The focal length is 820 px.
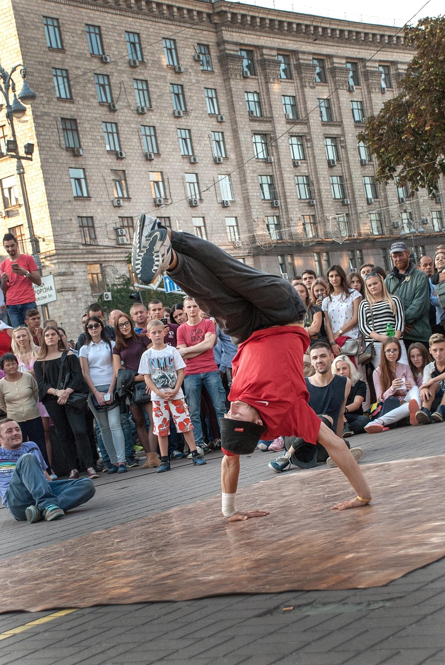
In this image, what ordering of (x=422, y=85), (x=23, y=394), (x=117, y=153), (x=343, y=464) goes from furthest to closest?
(x=117, y=153) > (x=422, y=85) > (x=23, y=394) > (x=343, y=464)

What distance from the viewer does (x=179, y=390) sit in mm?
11555

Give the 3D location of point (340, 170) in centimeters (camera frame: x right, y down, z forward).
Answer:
(849, -1164, 5881)

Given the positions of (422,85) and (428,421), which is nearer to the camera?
(428,421)

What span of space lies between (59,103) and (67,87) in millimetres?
1182

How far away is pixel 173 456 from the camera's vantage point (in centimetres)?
1255

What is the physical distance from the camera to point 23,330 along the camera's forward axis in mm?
12344

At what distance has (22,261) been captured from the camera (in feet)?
44.7

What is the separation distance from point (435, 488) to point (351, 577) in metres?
2.15

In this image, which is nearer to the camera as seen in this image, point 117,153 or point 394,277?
point 394,277

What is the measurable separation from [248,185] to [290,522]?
1911 inches

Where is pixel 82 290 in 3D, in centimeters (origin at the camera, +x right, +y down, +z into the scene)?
(-759, -230, 4456)

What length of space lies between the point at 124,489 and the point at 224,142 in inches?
1784

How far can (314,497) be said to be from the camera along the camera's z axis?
21.5 ft

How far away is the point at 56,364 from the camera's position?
11922 millimetres

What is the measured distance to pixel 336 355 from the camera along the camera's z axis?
12.5 metres

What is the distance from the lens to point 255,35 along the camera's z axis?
55.0 metres

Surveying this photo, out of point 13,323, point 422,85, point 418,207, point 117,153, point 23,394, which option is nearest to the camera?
point 23,394

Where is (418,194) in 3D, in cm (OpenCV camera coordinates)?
(1331, -937, 5575)

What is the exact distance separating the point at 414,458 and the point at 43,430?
19.0ft

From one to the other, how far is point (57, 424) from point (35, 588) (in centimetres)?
681

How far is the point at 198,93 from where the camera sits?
2031 inches

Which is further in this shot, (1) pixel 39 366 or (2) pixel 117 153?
(2) pixel 117 153
